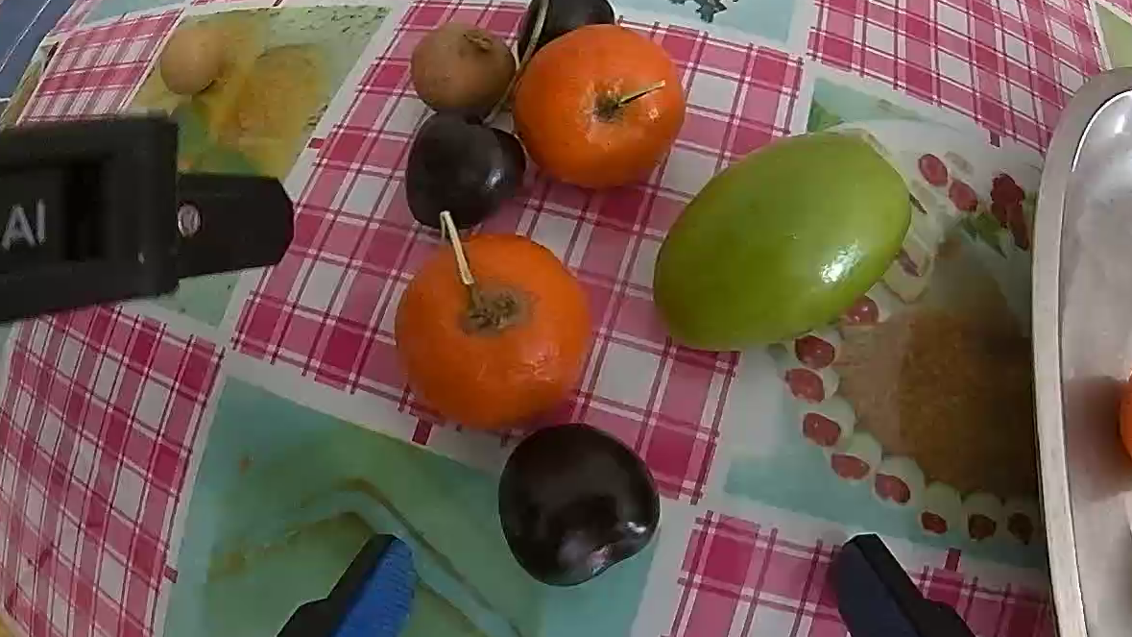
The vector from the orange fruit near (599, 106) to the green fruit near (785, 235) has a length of 5 centimetres.
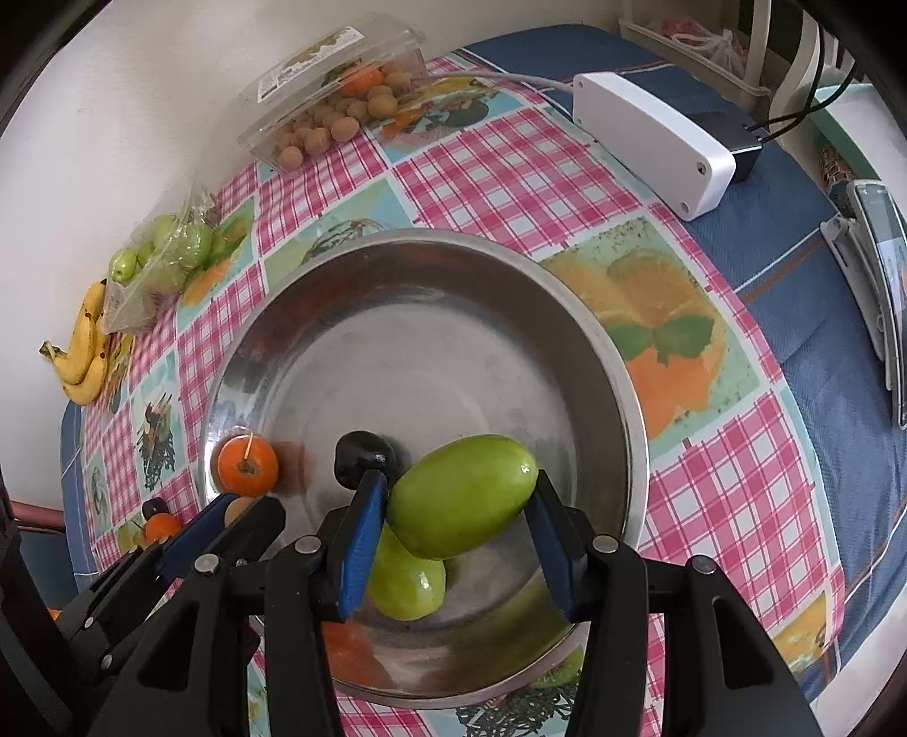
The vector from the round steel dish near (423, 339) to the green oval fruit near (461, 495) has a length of 10 centimetres.
